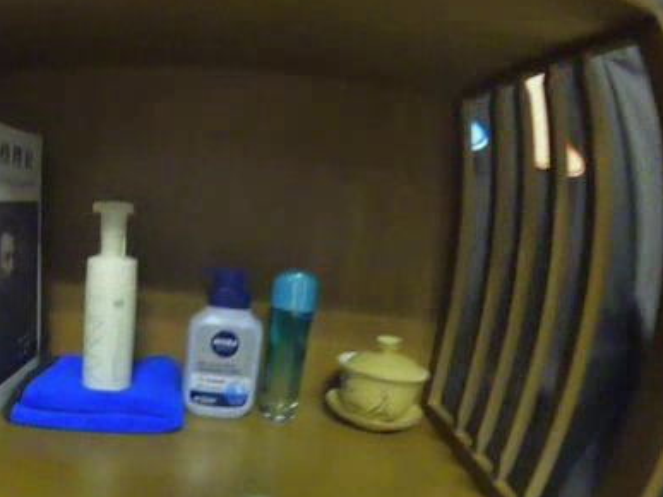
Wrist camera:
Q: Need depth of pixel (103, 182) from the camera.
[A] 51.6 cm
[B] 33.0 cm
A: A
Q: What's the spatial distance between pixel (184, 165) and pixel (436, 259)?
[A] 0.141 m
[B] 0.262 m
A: B
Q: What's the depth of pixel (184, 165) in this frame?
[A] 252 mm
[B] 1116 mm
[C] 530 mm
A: C
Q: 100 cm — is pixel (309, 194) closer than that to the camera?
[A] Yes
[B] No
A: A
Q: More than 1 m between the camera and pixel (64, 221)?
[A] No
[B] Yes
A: A
